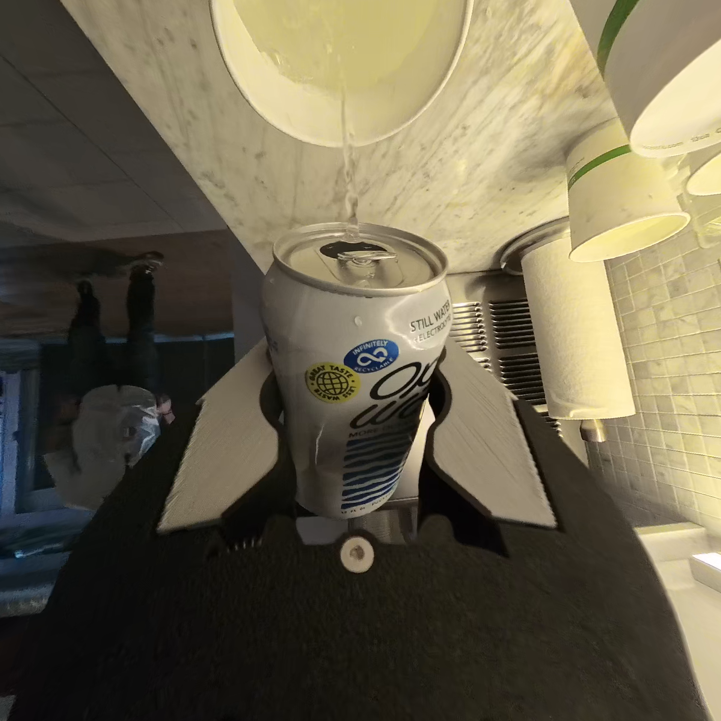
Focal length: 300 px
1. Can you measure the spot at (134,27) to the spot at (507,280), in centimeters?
62.0 cm
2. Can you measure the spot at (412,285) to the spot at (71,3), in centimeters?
27.0 cm
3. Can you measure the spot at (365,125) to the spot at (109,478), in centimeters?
185.7 cm
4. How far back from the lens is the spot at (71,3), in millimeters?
172 mm, roughly.
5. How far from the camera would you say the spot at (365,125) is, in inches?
5.9 in or so.
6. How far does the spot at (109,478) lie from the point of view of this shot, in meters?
1.418 m.
